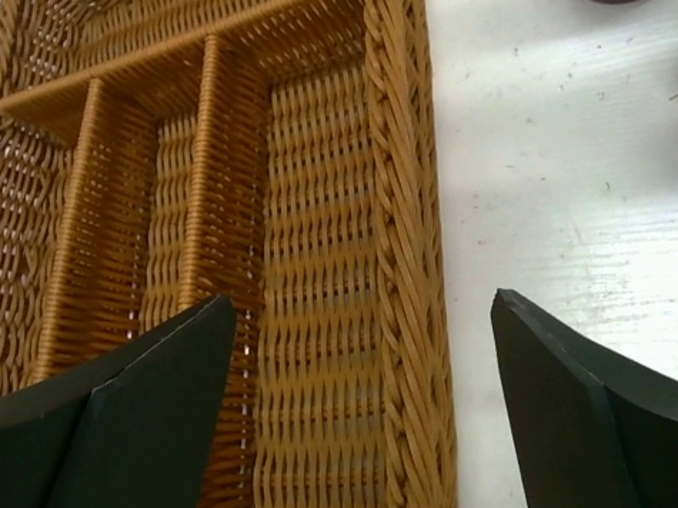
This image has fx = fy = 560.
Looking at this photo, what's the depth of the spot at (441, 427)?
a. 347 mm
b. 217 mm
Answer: b.
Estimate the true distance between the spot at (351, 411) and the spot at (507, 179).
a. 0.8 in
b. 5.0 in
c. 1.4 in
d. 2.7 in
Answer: b.
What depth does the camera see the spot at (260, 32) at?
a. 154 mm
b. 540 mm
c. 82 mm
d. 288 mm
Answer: d.
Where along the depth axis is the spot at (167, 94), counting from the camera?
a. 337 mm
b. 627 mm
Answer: a.
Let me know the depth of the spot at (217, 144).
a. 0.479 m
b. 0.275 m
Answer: b.
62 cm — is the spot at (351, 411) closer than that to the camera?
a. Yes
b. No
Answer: a.
